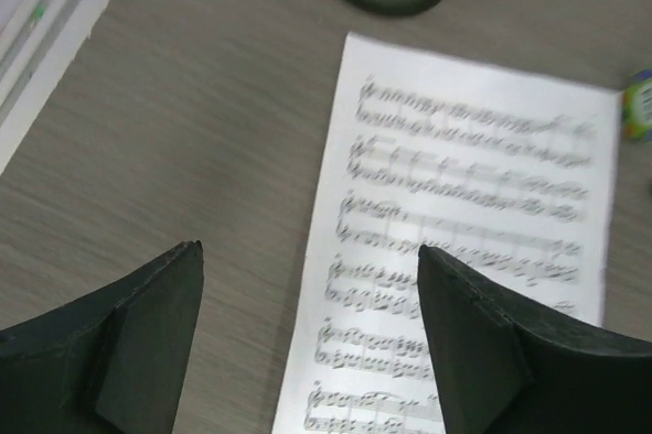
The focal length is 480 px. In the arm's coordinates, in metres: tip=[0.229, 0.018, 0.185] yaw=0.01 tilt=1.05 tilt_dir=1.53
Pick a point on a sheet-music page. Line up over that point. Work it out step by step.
Sheet-music page: pixel (467, 170)
Spot straight below the gripper: (290, 273)
Error right in the image ~ 0.126 m
Error up in the image ~ 0.073 m
Image right, in the arm's axes = (cos(yaw), sin(yaw)) = (cos(0.01), sin(0.01)) = (1.000, 0.010)
Image up, in the arm's axes = (-sin(yaw), cos(yaw)) = (-0.010, 1.000)
Move = error right * image right + error up * image up = 0.126 * (1.000, 0.010) + 0.073 * (-0.010, 1.000) = (0.125, 0.074) m
Goal = tip + move = (0.229, 0.018) + (0.125, 0.074) = (0.354, 0.092) m
Distance to move = sqrt(0.125**2 + 0.074**2) = 0.145 m
Lined up before the move (within 0.02 m)? 0.145 >= 0.02, so no
